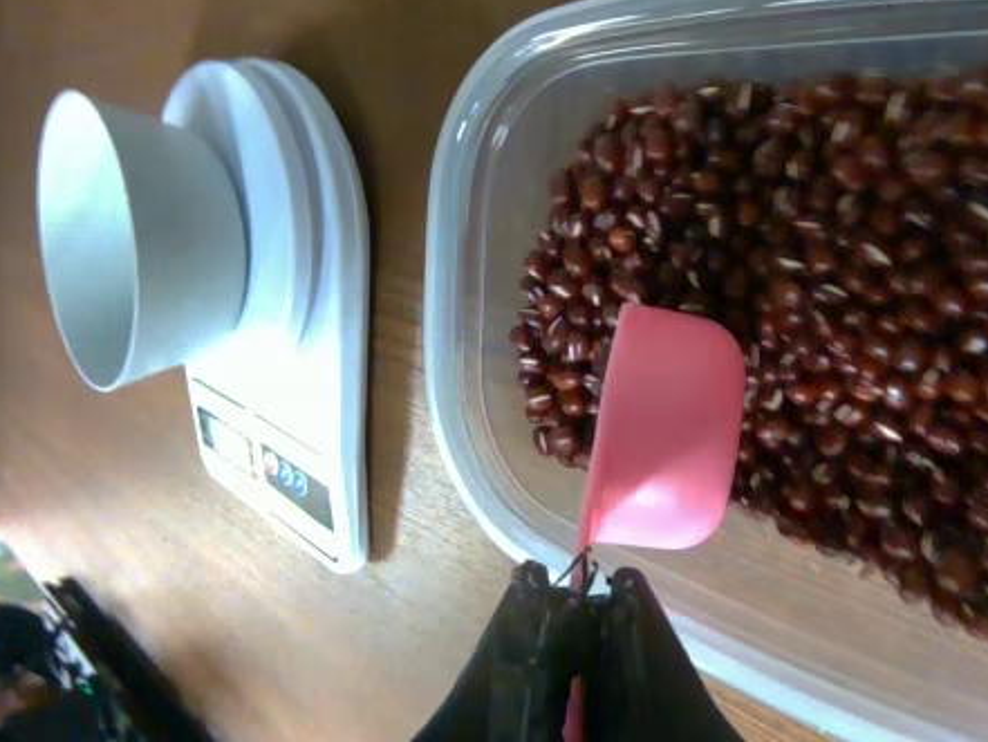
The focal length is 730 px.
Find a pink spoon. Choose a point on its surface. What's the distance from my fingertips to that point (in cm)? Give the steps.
Where the fingertips would meet: pixel (592, 604), depth ≈ 9.5 cm
Pink spoon: pixel (673, 395), depth ≈ 12.8 cm
Forward = object depth - fingertip depth = 12.8 - 9.5 = 3.3 cm
Right of the fingertips ≈ 1.4 cm
Down from the fingertips ≈ -2.5 cm
Distance = √(forward² + right² + down²) = √(3.3² + 1.4² + (-2.5)²) = 4.4 cm
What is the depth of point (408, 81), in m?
0.285
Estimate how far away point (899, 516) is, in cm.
13.7
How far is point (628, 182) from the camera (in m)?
0.161
